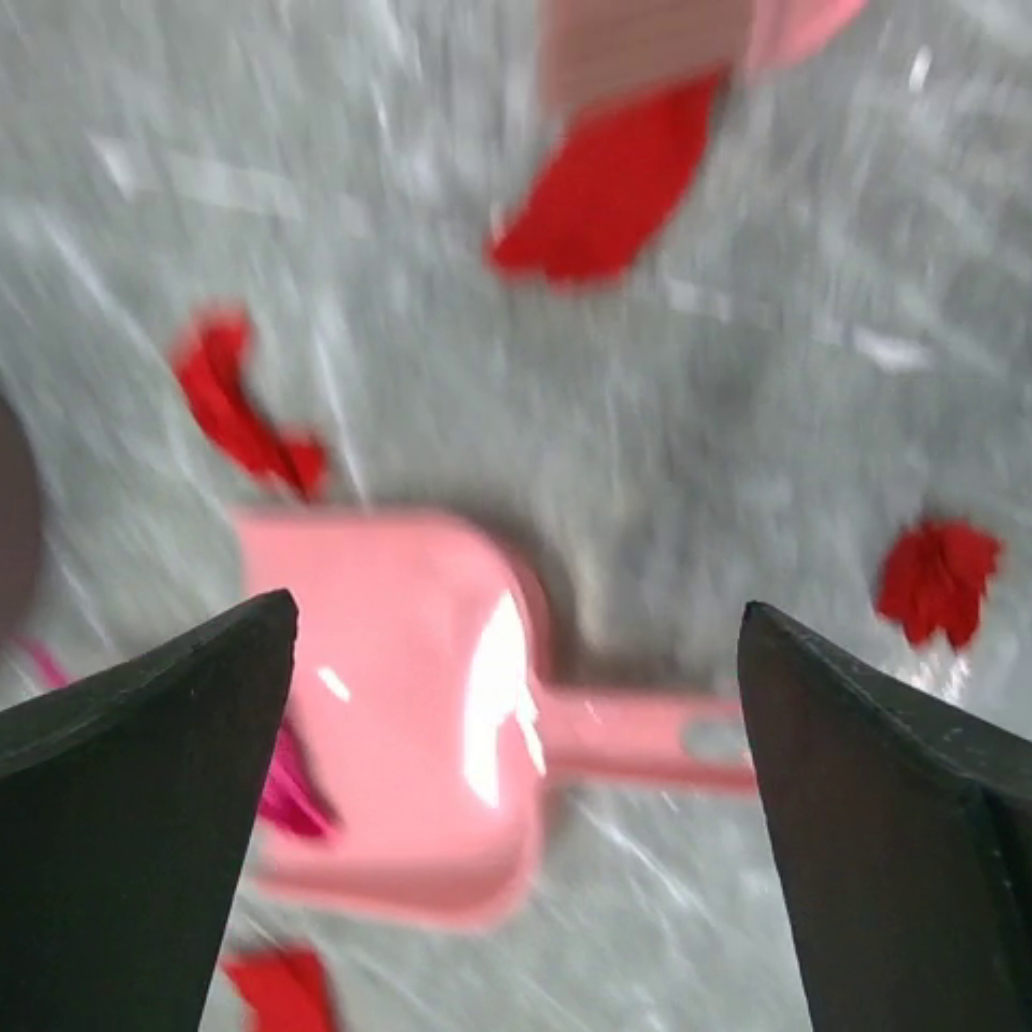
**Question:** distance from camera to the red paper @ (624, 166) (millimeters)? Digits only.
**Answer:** 280

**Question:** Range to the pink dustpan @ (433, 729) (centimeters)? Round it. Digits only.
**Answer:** 31

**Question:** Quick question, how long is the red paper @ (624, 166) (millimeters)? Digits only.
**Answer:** 75

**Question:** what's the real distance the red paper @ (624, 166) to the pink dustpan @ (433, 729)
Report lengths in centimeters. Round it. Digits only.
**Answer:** 21

